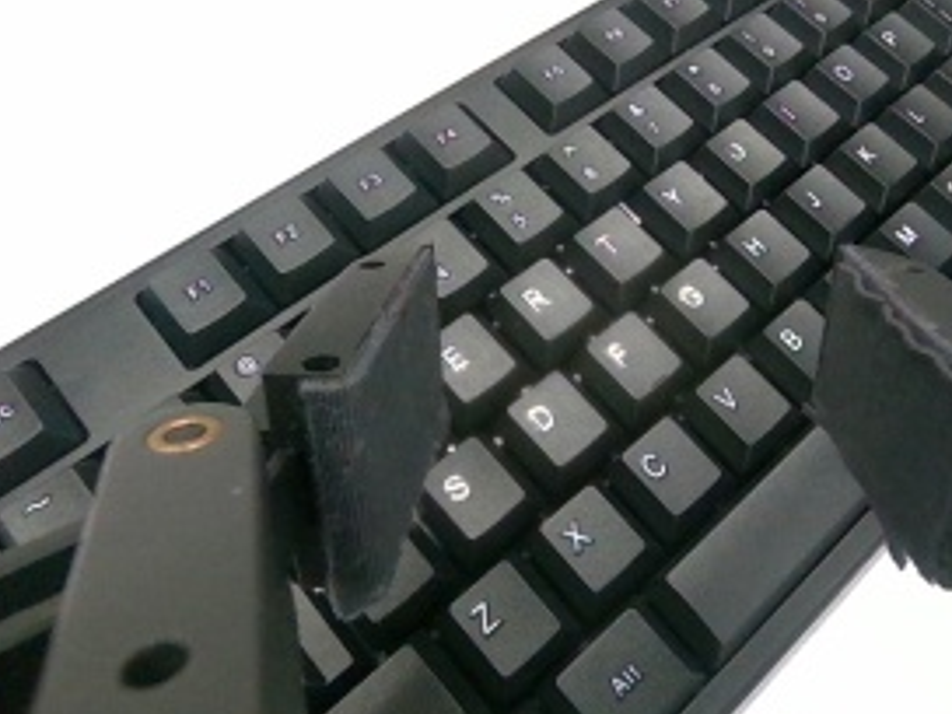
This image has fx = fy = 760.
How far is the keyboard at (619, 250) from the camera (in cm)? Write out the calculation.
Physical size ~ 13.0 cm
Edge pixels: (506, 57), (825, 600)
Apparent size = sqrt((825 - 506)**2 + (600 - 57)**2) = 630 px
Distance = focal length * physical size / apparent size = 760 * 13.0 / 630 = 15.7 cm
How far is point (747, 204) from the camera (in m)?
0.159
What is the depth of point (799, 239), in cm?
15.9
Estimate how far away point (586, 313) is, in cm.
14.1
